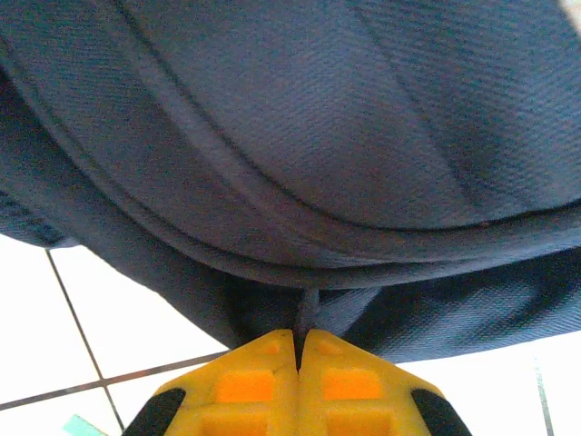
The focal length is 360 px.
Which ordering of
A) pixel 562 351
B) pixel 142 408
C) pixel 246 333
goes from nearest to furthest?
1. pixel 142 408
2. pixel 246 333
3. pixel 562 351

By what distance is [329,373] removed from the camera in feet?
0.232

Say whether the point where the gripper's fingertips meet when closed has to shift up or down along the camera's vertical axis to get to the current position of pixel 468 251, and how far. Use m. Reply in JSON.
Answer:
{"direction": "up", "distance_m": 0.027}

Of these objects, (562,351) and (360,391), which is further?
(562,351)

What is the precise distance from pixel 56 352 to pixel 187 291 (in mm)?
106

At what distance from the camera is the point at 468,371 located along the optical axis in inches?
6.24

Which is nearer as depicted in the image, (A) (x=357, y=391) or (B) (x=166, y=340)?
(A) (x=357, y=391)

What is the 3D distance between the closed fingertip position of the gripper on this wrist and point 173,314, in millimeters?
92

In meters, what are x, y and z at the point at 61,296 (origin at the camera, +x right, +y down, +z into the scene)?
(-0.109, 0.036, 0.170)

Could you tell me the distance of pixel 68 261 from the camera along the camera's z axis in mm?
166

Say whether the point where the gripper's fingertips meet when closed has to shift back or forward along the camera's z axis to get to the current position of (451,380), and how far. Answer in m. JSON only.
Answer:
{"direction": "forward", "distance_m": 0.066}

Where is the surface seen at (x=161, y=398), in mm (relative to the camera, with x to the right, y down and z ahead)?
(-22, 30, 61)

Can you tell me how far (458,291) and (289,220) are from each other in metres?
0.068

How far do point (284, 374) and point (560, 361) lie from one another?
0.150 meters

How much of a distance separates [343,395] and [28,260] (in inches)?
6.51

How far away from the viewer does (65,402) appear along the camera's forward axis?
0.595 ft

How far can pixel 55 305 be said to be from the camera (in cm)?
17.1

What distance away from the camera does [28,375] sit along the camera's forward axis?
18.0cm

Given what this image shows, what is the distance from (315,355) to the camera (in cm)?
7.7

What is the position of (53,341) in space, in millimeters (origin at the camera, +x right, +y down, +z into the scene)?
(-116, 60, 175)

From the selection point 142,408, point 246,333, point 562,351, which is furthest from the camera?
point 562,351

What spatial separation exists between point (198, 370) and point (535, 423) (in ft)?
0.555

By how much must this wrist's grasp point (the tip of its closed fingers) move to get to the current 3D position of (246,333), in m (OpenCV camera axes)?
(-0.016, 0.004, 0.026)

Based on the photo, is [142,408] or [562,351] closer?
[142,408]

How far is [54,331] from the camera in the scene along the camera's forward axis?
174 mm

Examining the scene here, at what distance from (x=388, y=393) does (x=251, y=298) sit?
7.0 centimetres

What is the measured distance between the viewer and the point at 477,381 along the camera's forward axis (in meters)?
0.159
